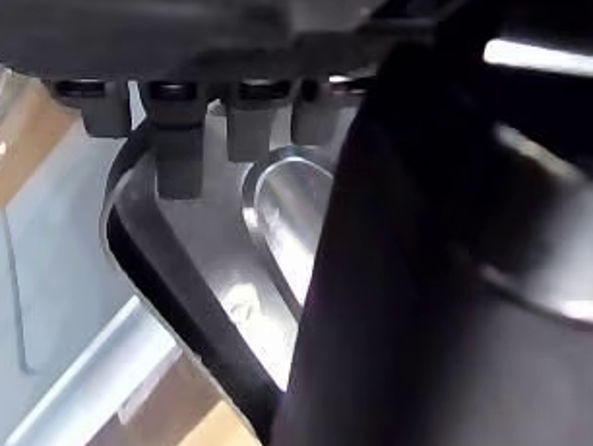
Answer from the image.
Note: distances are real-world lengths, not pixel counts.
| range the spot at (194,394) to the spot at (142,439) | 4.2 centimetres. |
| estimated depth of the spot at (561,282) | 4.4 centimetres. |
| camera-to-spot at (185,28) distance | 6.0 centimetres. |
